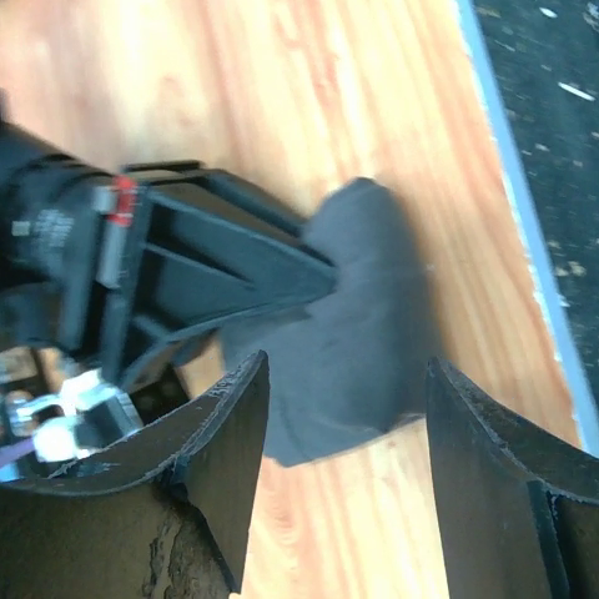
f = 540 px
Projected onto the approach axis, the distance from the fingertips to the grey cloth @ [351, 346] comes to 0.031 meters.
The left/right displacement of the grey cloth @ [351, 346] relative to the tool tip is 0.001 meters to the right.
